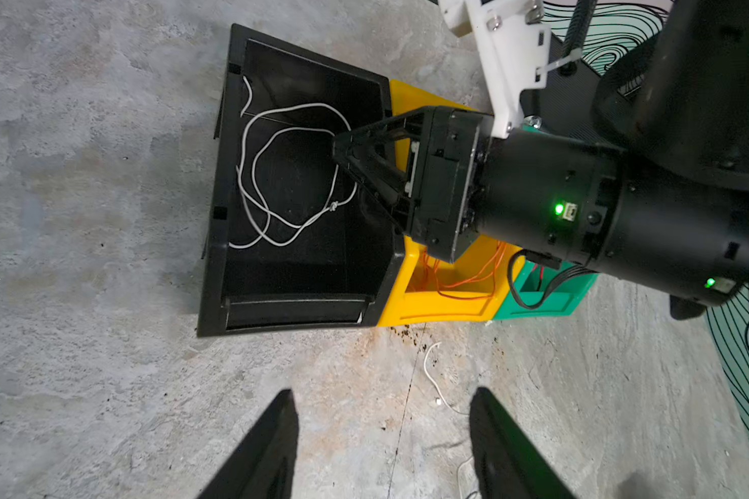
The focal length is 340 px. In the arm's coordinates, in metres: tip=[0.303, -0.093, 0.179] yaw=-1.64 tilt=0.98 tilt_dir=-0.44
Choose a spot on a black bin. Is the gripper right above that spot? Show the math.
Black bin: at (321, 281)
Where the gripper would land: (257, 386)
Offset right in the picture ≈ 0.038 m
Offset up in the picture ≈ 0.070 m
Picture right, in the arm's axes = (cos(yaw), sin(yaw)) = (cos(-1.64), sin(-1.64)) = (-0.069, -0.998)
Picture up, in the arm's axes = (-sin(yaw), cos(yaw)) = (0.998, -0.069)
Move = offset right × picture right + offset up × picture up = 0.038 × (-0.069, -0.998) + 0.070 × (0.998, -0.069) = (0.067, -0.043) m
New position = tip + move = (0.303, -0.093) + (0.067, -0.043) = (0.370, -0.136) m
Distance to move = √(0.067² + (-0.043)²) = 0.080 m
Lined up (within 0.02 m)? 0.080 ≥ 0.02, so no
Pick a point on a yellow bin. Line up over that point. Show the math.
Yellow bin: at (418, 302)
Where the gripper would land: (257, 386)
Offset right in the picture ≈ 0.105 m
Offset up in the picture ≈ 0.053 m
Picture right, in the arm's axes = (cos(yaw), sin(yaw)) = (cos(-1.64), sin(-1.64)) = (-0.069, -0.998)
Picture up, in the arm's axes = (-sin(yaw), cos(yaw)) = (0.998, -0.069)
Move = offset right × picture right + offset up × picture up = 0.105 × (-0.069, -0.998) + 0.053 × (0.998, -0.069) = (0.046, -0.108) m
New position = tip + move = (0.303, -0.093) + (0.046, -0.108) = (0.349, -0.201) m
Distance to move = √(0.046² + (-0.108)²) = 0.117 m
Lined up before moving (within 0.02 m)? 0.117 ≥ 0.02, so no
